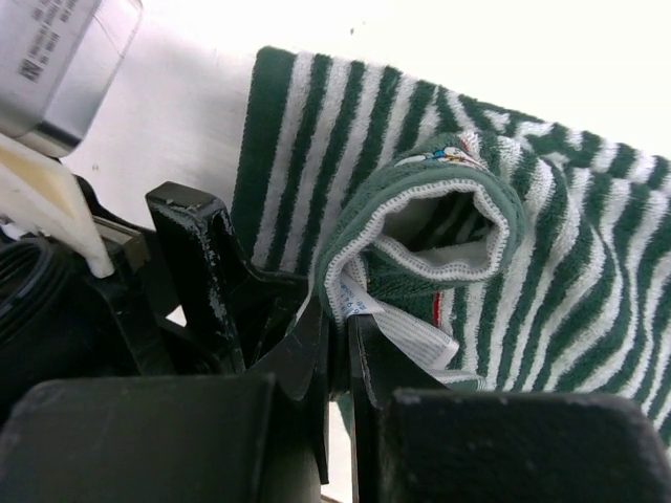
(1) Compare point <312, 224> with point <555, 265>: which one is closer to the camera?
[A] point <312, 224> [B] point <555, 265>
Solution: B
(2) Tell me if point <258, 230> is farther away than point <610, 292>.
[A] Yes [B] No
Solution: A
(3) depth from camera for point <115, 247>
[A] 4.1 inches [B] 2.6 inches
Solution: A
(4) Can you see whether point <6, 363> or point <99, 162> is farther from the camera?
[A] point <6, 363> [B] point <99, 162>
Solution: B
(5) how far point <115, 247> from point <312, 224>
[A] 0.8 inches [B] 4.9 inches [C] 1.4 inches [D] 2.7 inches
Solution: B
